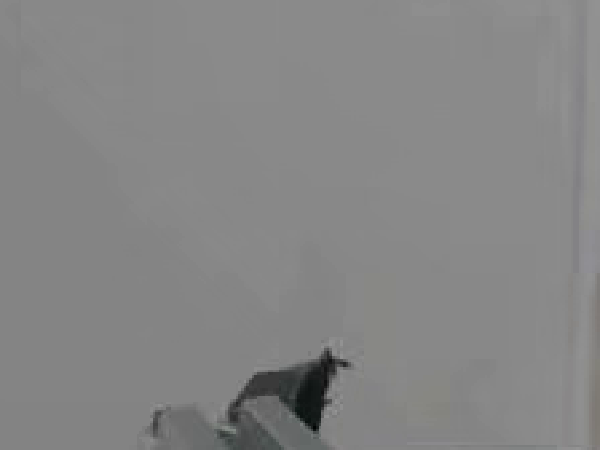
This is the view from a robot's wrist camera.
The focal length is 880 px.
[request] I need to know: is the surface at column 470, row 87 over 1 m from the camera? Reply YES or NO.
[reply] NO
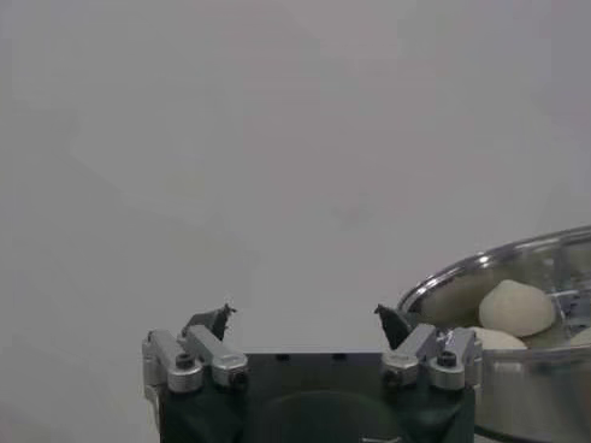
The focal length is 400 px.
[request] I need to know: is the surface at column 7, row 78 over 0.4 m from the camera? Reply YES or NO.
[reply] YES
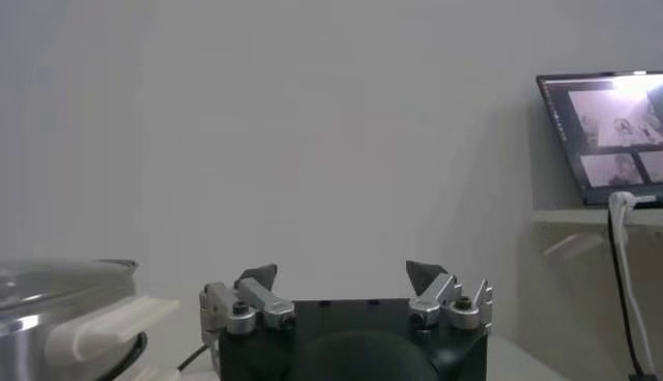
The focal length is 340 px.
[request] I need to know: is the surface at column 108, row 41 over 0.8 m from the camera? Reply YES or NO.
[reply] NO
